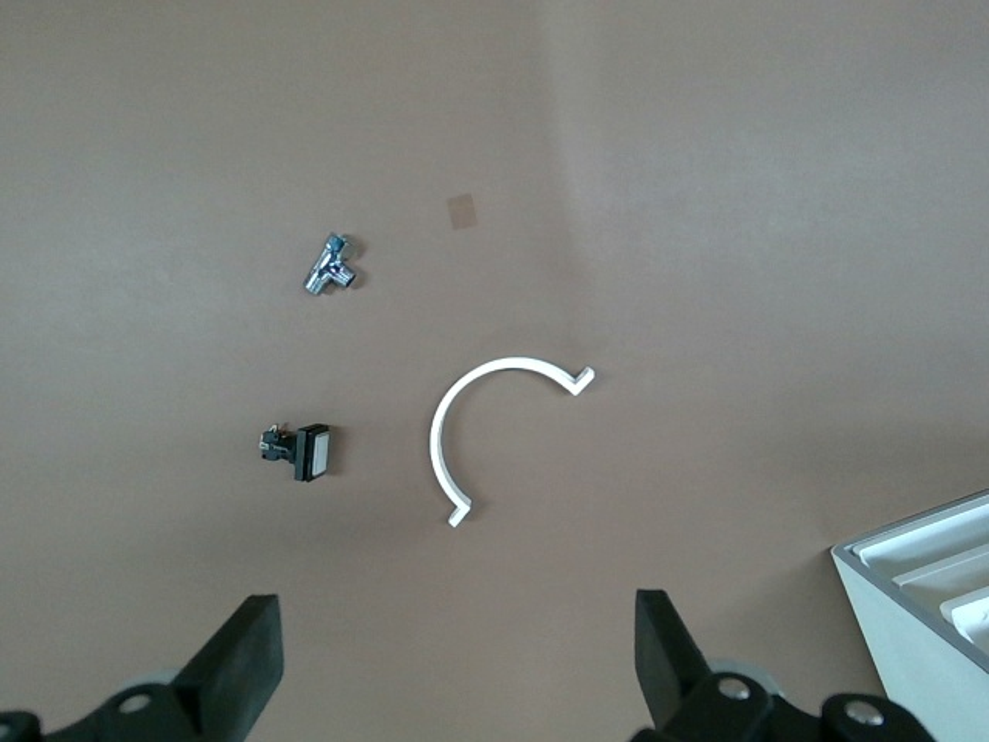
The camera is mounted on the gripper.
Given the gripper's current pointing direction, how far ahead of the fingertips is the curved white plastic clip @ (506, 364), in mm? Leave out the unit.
398

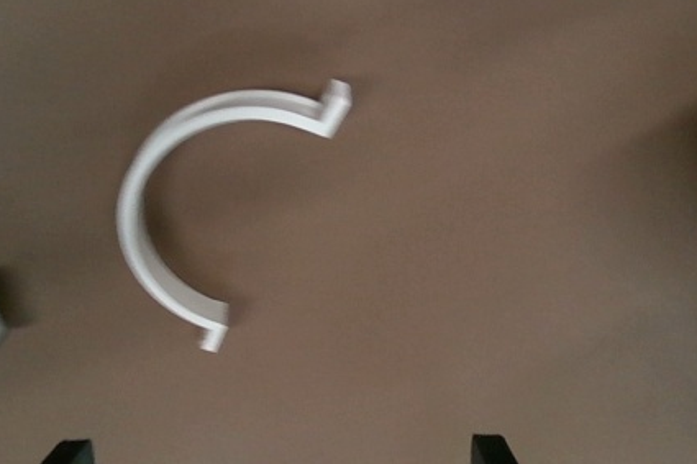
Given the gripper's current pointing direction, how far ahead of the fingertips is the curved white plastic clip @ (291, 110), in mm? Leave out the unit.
193

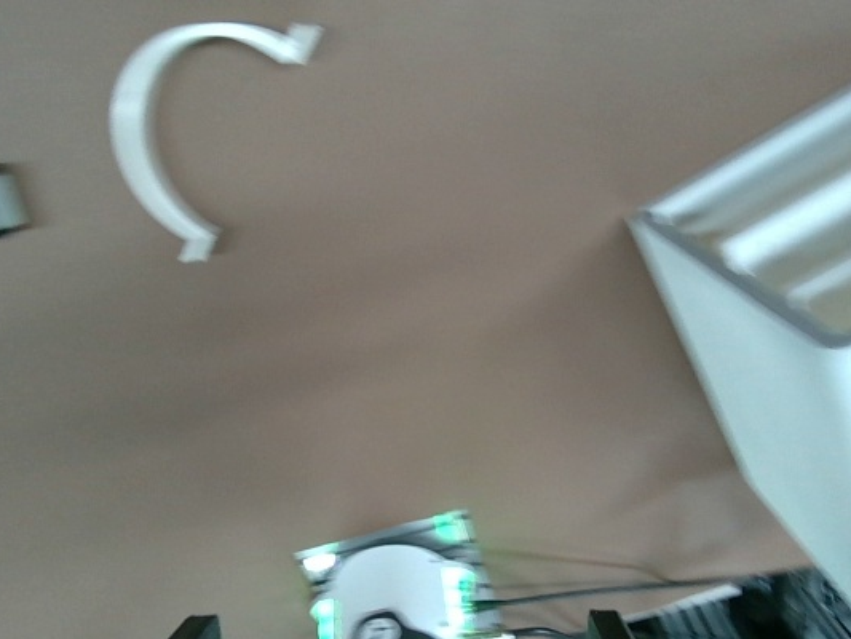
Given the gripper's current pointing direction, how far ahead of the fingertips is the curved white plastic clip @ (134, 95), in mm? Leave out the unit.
299

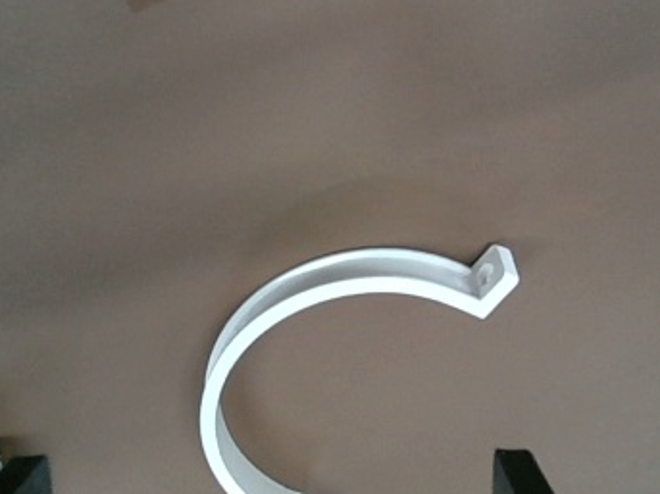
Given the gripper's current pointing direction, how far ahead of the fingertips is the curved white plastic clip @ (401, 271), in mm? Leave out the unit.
159

